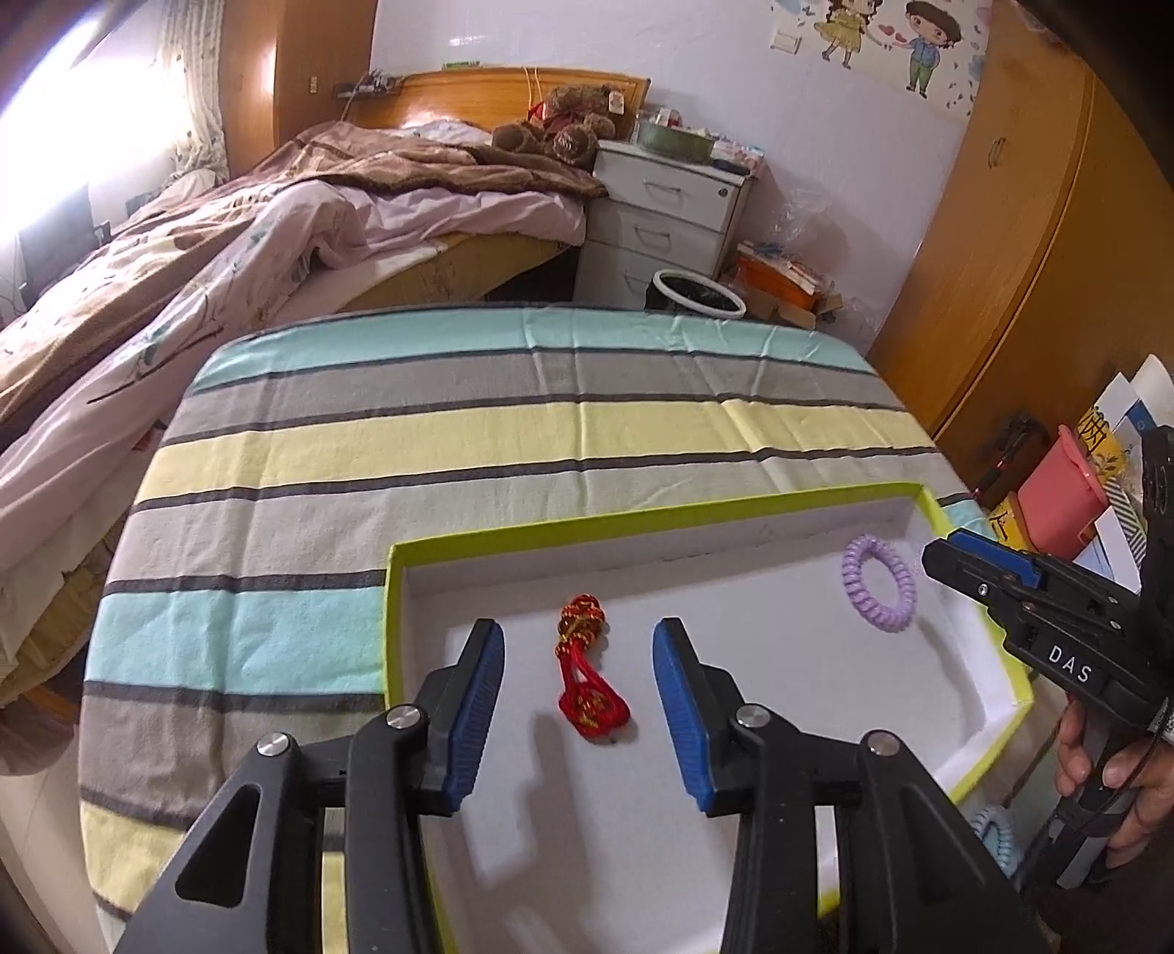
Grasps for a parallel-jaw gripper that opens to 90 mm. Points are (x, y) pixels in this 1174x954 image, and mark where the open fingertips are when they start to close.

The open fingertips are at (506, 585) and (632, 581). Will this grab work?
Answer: No

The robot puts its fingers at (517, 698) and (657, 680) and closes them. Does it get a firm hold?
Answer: Yes

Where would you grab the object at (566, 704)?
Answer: [[498, 676], [657, 658]]

